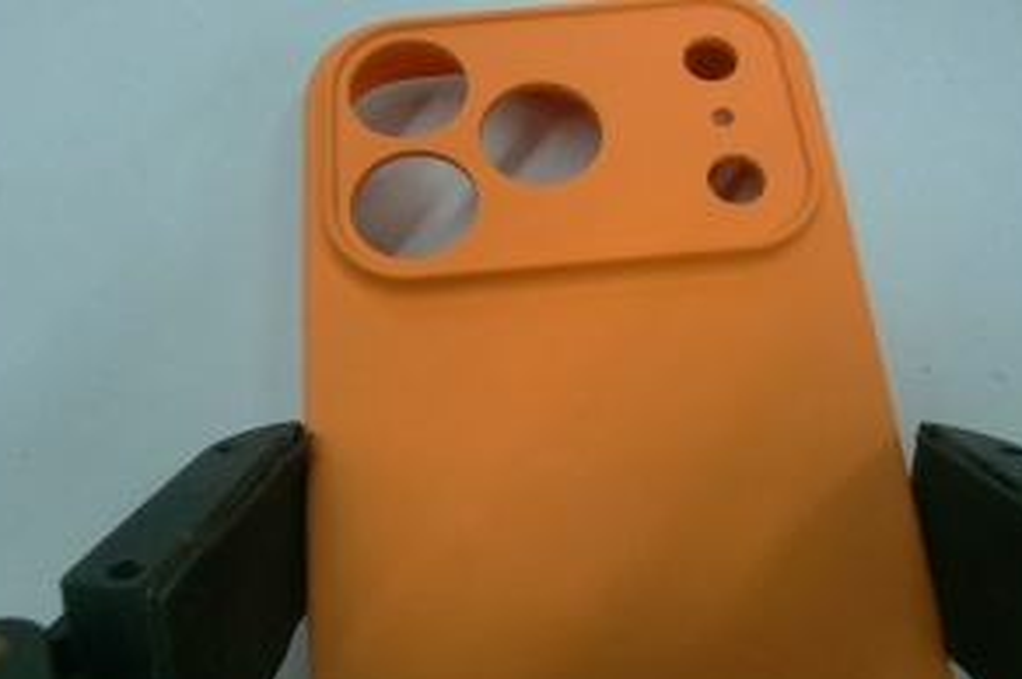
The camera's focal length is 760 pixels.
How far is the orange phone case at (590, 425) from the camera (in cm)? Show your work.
Actual size ≈ 6.6 cm
Endpoints: (316, 433), (890, 418)
Size in pixels = √((890 - 316)² + (433 - 418)²) = 574 px
Distance from the camera = focal length · actual size / size in pixels = 760 · 6.6 / 574 = 8.7 cm
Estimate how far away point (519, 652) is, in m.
0.081
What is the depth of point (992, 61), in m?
0.121
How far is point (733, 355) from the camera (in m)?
0.089
